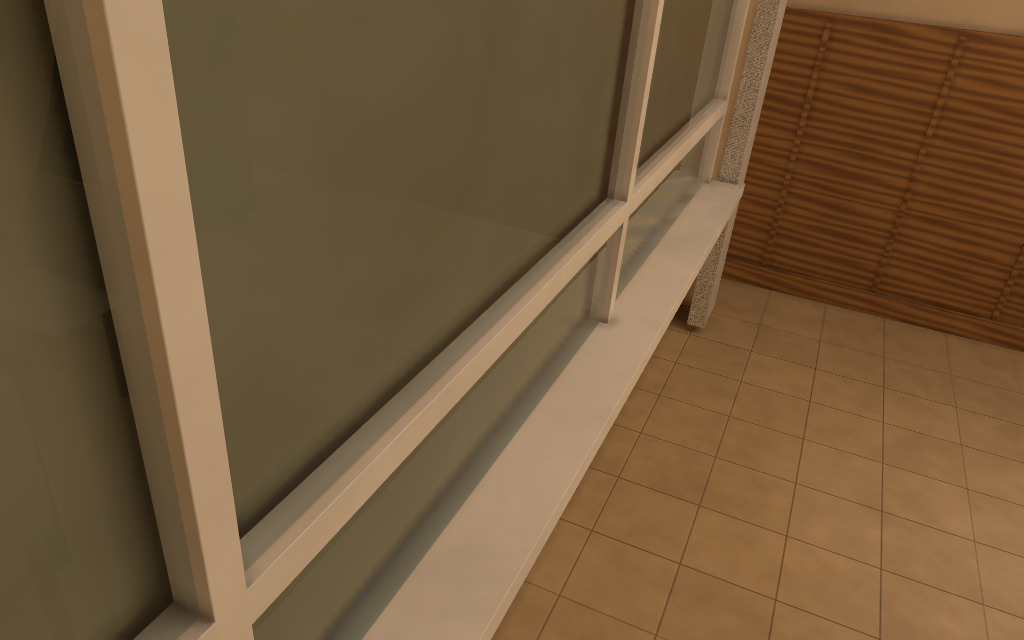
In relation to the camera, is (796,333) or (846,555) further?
(796,333)

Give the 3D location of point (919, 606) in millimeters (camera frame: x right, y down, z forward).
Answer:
(1352, 951, 2462)

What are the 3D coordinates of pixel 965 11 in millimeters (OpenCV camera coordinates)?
(2218, -1509, 3630)

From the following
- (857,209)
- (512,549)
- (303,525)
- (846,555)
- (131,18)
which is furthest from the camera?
(857,209)

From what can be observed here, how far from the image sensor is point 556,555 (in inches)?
99.79

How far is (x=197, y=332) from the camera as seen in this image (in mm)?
659

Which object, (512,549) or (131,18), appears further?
(512,549)

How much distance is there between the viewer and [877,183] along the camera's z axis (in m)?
4.04

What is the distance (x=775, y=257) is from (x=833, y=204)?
0.45 m

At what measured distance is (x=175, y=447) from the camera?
27.08 inches

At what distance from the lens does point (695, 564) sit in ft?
8.36

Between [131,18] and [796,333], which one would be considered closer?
[131,18]

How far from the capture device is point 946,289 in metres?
4.13

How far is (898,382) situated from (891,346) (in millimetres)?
379

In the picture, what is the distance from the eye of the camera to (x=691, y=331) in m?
3.97

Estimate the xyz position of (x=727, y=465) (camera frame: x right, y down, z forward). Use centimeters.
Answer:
(87.7, 59.2, 302.2)

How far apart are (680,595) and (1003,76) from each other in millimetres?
3024

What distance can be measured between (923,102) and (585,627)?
3.17 metres

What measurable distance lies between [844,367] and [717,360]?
0.66 metres

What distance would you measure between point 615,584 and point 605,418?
888 millimetres

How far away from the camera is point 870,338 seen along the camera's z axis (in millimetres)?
4058

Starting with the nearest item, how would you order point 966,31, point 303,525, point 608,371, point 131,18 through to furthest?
point 131,18 < point 303,525 < point 608,371 < point 966,31

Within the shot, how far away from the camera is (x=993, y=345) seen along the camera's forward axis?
4.10 metres
